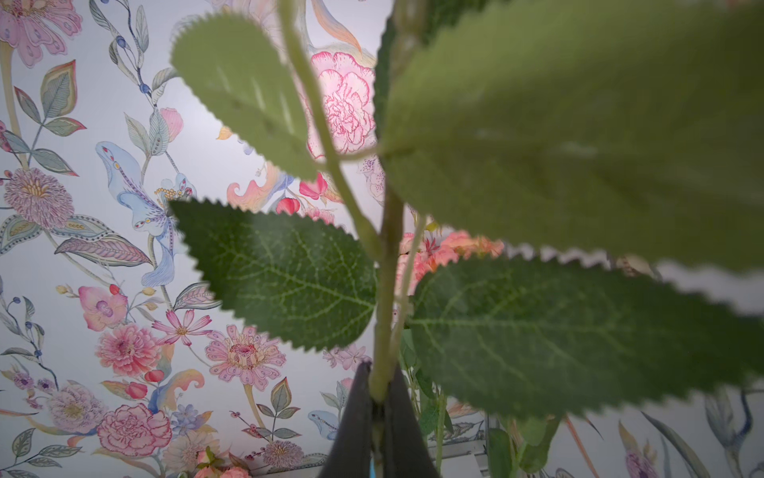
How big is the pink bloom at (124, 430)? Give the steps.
Real span ≈ 15.1 cm
Opposite edges: (98, 434), (169, 426)
Span in the image = √((169 − 98)² + (434 − 426)²) = 71 px
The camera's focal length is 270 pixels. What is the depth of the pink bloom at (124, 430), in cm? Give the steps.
Distance from the camera = focal length × real span / span in the image = 270 × 15.1 / 71 = 57.4 cm
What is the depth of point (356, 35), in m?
0.39
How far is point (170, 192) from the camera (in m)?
0.44
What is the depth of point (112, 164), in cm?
42.5
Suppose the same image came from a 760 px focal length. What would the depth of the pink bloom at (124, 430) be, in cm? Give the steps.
Distance from the camera = focal length × real span / span in the image = 760 × 15.1 / 71 = 161.6 cm
